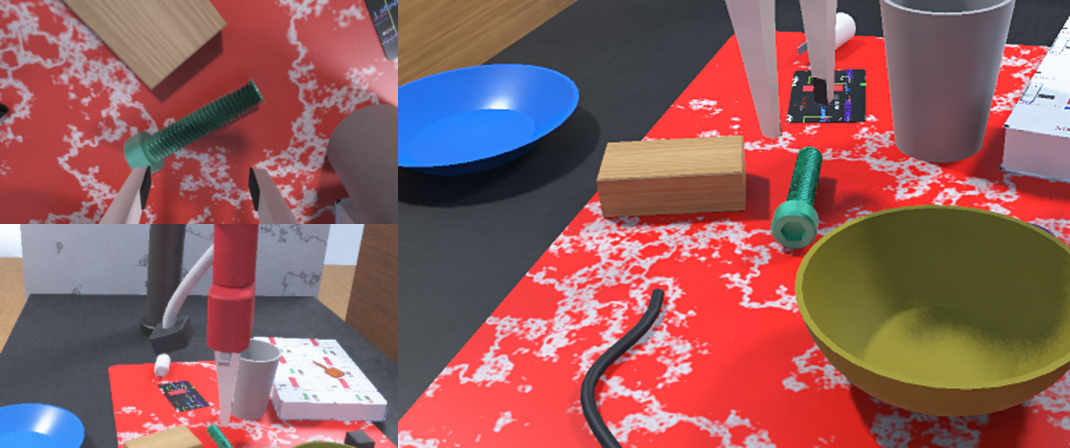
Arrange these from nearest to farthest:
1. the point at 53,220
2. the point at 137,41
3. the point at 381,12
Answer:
the point at 137,41 < the point at 381,12 < the point at 53,220

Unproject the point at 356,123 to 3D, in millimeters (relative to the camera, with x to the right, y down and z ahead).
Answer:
(91, 7, 152)

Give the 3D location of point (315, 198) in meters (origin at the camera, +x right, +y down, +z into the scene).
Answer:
(0.084, 0.062, 0.189)

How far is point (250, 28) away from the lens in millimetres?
138

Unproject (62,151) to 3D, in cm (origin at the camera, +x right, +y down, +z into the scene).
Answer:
(-8.6, 2.5, 16.5)

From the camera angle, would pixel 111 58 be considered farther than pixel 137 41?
Yes

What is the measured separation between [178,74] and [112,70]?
1.43 inches

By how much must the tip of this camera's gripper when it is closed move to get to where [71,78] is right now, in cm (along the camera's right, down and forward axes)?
(-7.2, -4.4, 4.1)

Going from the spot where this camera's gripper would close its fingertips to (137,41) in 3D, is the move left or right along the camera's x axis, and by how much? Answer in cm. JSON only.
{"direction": "left", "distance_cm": 2.7}

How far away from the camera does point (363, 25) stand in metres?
0.140

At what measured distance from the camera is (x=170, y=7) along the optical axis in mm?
108

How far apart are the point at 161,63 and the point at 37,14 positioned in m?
0.071

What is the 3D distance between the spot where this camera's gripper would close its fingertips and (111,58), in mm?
81

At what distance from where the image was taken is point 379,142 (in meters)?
0.130

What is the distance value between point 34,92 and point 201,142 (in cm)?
10.2

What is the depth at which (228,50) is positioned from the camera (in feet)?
0.468

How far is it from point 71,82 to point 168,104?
5.5cm

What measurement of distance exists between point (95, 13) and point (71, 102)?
6.4cm

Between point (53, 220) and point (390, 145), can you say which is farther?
point (53, 220)

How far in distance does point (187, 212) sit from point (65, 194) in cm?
8.5

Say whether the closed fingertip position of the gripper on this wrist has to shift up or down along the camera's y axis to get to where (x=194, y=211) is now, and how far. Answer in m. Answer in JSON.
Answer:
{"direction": "down", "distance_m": 0.047}

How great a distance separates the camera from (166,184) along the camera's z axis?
0.588 feet

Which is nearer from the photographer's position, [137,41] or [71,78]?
[137,41]

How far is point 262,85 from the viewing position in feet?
0.498

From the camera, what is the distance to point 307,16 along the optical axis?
137 millimetres

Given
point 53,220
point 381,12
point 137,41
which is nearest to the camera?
point 137,41

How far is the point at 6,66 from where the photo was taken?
0.142 meters
